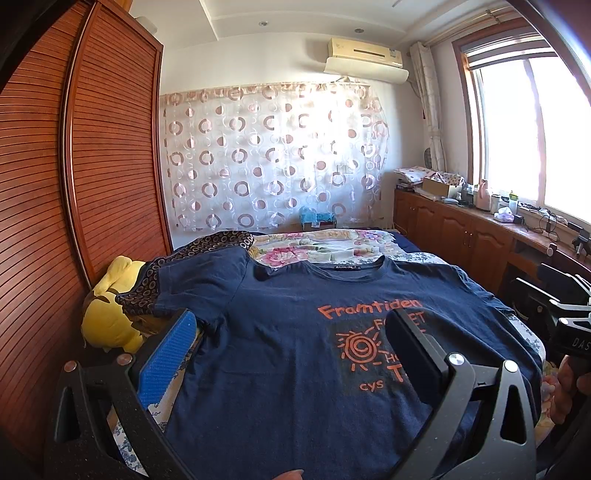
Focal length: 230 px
camera range to the point at x=412, y=122 (cm)	190
more remote of the point at x=274, y=189 and the point at x=324, y=289	point at x=274, y=189
camera range to the point at x=234, y=379 (cm)	24
the point at x=259, y=125 depth from viewpoint (cm)	186
estimated depth of the point at x=397, y=127 (cm)	193
depth of the point at x=348, y=183 (cm)	210
